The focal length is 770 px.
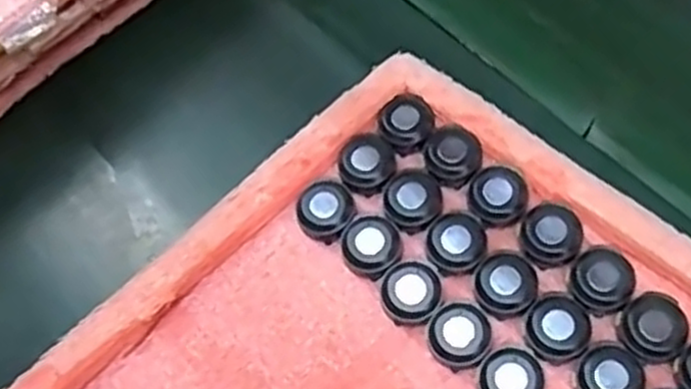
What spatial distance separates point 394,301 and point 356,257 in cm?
2.9

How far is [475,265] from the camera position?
0.358 meters

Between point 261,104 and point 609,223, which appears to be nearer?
point 609,223

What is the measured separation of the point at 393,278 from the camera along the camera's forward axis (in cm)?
35.9

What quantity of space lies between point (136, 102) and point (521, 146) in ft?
0.770

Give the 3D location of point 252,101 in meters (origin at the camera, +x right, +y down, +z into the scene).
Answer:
(-0.056, -0.056, 0.478)

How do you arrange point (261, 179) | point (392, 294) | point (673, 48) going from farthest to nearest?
point (673, 48), point (261, 179), point (392, 294)

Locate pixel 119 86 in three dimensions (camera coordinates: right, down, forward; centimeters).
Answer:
(-13.6, -6.4, 47.7)

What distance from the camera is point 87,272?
41.2 centimetres

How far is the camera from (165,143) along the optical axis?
1.562 ft

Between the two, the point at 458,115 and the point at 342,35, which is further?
the point at 342,35

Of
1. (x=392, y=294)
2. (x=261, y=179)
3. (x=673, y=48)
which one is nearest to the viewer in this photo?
(x=392, y=294)

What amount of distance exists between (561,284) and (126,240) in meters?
0.225

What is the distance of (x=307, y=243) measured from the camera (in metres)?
0.383

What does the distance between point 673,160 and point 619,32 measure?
0.302ft

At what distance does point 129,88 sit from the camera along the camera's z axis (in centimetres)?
47.7

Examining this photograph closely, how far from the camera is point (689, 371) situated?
32.5cm

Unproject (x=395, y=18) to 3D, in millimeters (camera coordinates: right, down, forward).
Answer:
(29, -103, 461)

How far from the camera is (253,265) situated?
38.3 centimetres

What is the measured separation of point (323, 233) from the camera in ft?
1.241

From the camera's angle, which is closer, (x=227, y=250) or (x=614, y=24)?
(x=227, y=250)

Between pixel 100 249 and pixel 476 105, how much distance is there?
0.694 ft

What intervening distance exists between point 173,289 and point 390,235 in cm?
10.7
